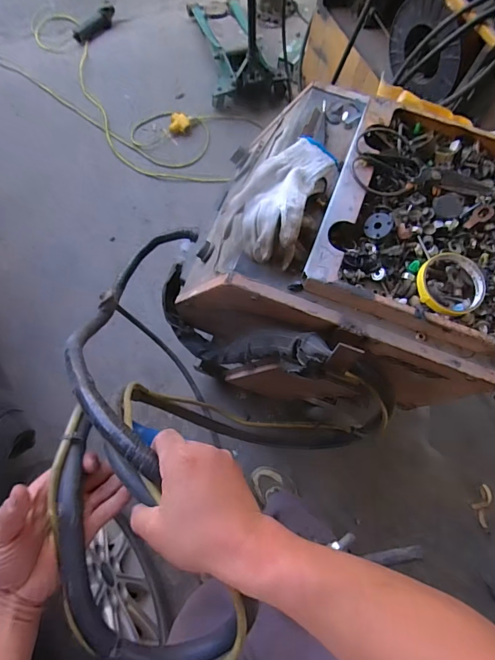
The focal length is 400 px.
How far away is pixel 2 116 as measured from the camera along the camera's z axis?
5.680 feet

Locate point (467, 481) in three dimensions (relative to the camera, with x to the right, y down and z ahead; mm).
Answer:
(695, 478, 1252)

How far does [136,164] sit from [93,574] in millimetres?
1424

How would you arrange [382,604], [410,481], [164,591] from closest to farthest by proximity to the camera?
[382,604], [164,591], [410,481]

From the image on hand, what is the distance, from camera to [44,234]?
4.924ft

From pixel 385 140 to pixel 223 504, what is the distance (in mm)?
534

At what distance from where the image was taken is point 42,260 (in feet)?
4.897

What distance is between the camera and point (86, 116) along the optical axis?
5.563ft

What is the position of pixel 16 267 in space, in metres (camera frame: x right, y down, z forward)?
(-0.869, -0.235, 1.491)

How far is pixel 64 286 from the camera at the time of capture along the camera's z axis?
4.807 ft

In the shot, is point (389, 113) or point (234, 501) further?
point (389, 113)

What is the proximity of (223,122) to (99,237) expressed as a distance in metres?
0.702

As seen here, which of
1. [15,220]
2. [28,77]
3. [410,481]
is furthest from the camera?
[28,77]

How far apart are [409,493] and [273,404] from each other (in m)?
0.495

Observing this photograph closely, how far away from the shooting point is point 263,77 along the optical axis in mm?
1597

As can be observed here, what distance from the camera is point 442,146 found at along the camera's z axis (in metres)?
0.584

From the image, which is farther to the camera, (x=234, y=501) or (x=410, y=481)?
(x=410, y=481)

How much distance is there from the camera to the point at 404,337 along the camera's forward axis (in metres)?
0.503

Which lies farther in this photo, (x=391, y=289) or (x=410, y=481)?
(x=410, y=481)

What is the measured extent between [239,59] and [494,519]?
1898 millimetres

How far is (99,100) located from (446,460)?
1943mm

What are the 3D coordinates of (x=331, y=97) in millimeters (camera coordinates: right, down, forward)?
(130, -361, 614)

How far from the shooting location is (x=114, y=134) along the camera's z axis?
5.450ft
